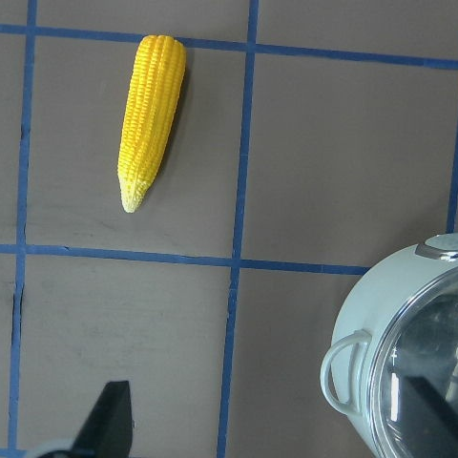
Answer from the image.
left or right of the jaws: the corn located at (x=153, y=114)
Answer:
left
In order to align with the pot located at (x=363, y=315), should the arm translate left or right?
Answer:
right
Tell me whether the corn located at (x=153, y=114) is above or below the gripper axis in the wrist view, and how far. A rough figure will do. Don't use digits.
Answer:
up: fourteen centimetres
